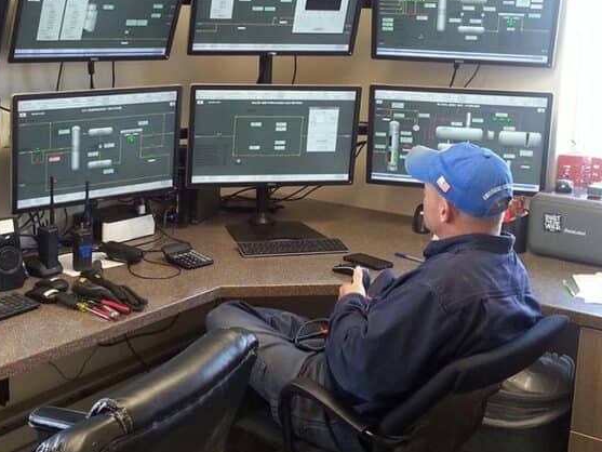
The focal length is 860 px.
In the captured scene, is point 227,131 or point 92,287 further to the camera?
point 227,131

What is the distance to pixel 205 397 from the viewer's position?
1.35 m

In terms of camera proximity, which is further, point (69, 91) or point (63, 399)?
point (63, 399)

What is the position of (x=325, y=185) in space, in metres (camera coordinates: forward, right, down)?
(3.17, 0.09, -0.15)

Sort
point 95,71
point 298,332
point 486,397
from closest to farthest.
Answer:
point 486,397 < point 298,332 < point 95,71

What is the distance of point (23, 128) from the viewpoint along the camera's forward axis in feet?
7.95

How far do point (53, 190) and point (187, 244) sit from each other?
17.9 inches

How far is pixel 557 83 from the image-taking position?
310 cm

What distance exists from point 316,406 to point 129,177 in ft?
3.38

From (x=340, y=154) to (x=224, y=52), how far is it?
55 centimetres

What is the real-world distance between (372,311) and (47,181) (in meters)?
1.10

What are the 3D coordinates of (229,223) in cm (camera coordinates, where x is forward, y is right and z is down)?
(310, -26, -1)

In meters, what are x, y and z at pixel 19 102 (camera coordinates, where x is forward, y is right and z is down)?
(2.39, -0.80, -0.35)

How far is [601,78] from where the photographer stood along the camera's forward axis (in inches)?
122

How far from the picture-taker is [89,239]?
2531 mm

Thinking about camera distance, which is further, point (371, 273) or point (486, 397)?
point (371, 273)

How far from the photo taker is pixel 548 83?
3.11m

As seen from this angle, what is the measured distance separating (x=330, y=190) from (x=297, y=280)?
3.79 feet

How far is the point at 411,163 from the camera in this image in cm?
223

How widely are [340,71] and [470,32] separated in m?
0.69

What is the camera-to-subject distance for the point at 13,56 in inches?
95.7

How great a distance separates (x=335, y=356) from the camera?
81.3 inches

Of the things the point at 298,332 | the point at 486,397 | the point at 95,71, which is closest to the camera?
the point at 486,397
